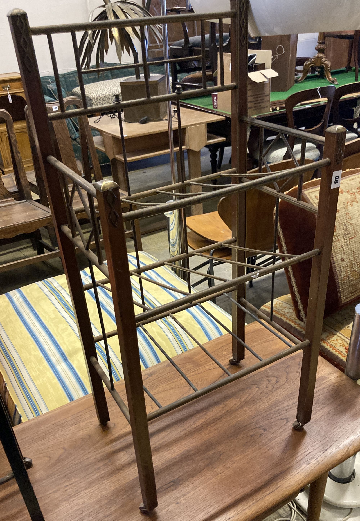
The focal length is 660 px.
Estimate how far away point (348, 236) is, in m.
2.067
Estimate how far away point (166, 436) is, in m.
1.713
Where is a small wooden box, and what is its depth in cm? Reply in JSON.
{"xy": [140, 92], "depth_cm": 261.7}
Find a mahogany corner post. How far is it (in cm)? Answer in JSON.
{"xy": [57, 196], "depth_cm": 158.9}
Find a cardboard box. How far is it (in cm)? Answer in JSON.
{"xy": [253, 85], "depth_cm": 322.8}
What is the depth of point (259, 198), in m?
2.399
